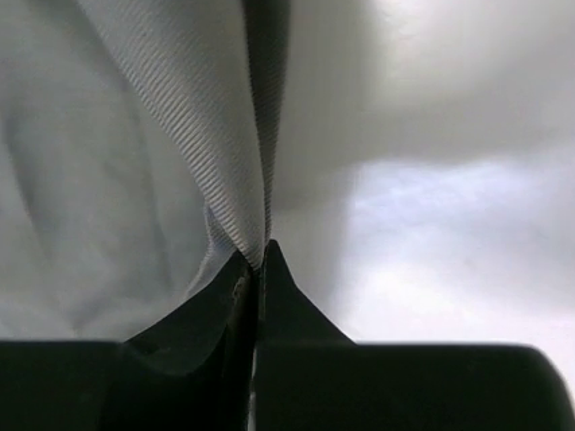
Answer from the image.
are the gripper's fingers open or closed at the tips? they're closed together at the tips, pinching something.
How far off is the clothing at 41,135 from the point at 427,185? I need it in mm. 131 mm
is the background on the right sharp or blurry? it's blurry, with bright washed-out patches and soft shadows.
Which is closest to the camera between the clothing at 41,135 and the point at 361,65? the point at 361,65
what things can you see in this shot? grey fabric, black gripper fingers, pale surface
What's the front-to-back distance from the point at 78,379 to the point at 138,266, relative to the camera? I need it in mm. 170 mm
